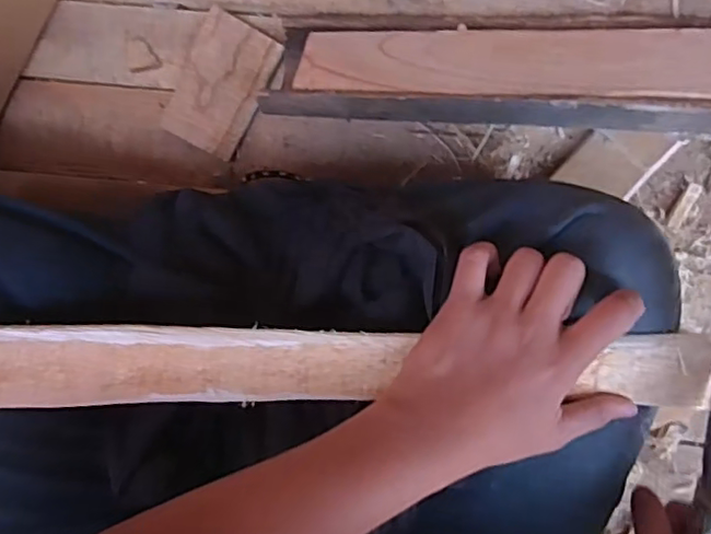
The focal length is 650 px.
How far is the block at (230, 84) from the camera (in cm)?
57.8
